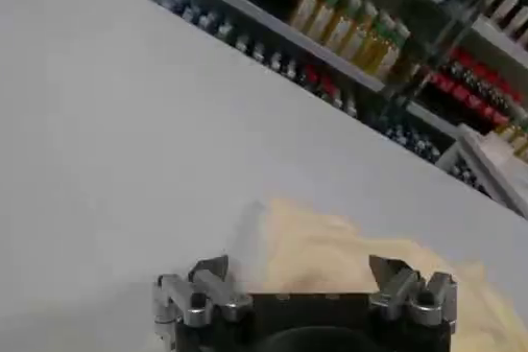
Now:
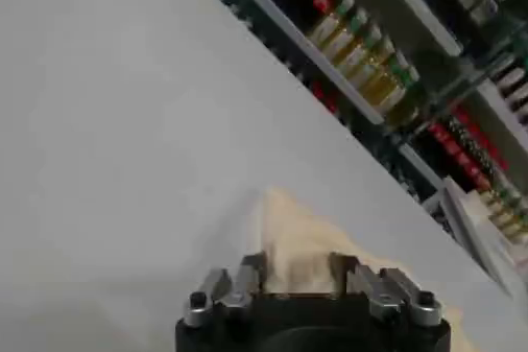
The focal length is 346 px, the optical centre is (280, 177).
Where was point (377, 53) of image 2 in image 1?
[361, 21]
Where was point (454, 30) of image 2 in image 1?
out of view
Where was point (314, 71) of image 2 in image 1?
[304, 55]
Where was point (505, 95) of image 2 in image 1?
[503, 26]
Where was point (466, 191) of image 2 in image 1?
[484, 134]
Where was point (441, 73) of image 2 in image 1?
[431, 23]
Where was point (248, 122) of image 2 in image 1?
[246, 140]
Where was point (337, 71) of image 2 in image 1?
[326, 49]
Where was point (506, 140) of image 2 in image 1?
[516, 70]
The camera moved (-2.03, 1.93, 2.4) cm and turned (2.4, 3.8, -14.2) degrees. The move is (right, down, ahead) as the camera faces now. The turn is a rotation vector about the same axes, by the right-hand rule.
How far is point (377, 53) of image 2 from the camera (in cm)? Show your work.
Same point in image 1: (361, 21)
Lens distortion: small
Without the rotation = (361, 21) rotated by (-2.4, -3.8, 14.2) degrees = (369, 61)
Parallax in x = 369 - 377 = -8 px, too small to triangulate
Depth by eye ≈ 127.1 cm
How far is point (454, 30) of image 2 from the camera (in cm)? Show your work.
Same point in image 1: out of view, so can't triangulate
Depth by eye ≈ 124.1 cm
